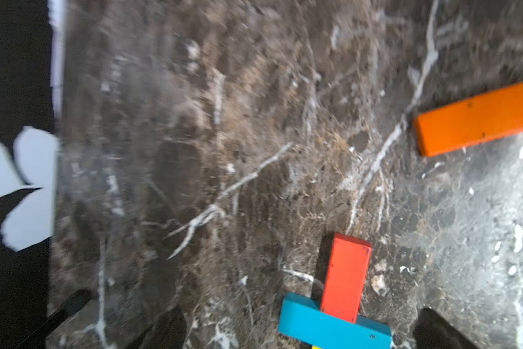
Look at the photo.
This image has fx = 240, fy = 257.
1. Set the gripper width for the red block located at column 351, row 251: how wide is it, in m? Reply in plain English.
Side to side, the width of the red block located at column 351, row 251 is about 0.029 m.
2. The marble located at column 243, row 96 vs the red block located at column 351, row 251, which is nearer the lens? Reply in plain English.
For the marble located at column 243, row 96 versus the red block located at column 351, row 251, closer to the camera is the red block.
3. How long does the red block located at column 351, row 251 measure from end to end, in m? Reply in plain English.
Measured end to end, the red block located at column 351, row 251 is approximately 0.063 m.
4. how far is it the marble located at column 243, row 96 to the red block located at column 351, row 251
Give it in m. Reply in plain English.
Straight-line distance, the marble located at column 243, row 96 to the red block located at column 351, row 251: 0.155 m.
